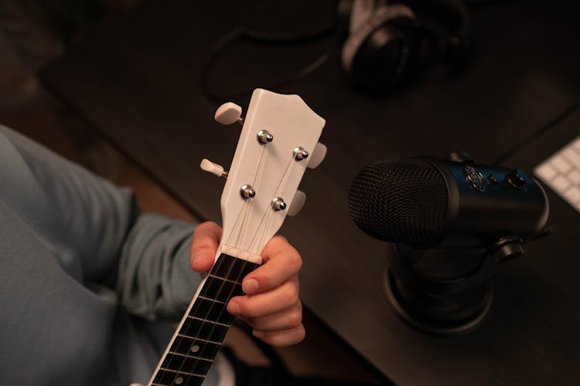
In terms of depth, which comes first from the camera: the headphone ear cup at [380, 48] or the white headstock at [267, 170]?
white headstock
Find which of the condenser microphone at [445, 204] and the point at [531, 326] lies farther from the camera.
point at [531, 326]
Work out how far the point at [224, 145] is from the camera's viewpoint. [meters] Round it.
0.90
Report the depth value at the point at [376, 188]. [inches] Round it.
24
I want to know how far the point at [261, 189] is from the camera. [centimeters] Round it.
66
